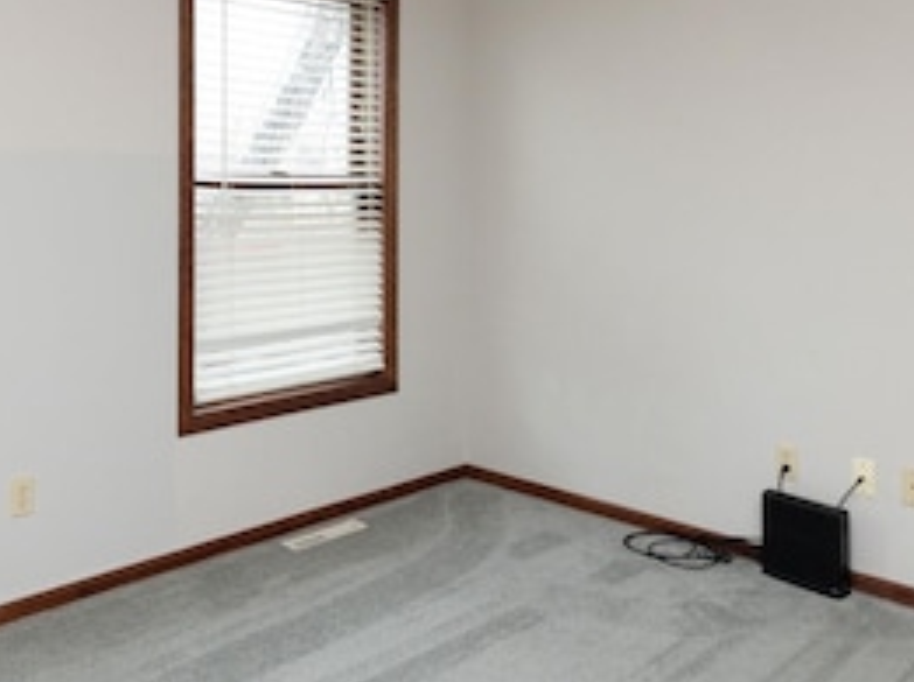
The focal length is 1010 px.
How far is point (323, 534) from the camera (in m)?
3.875
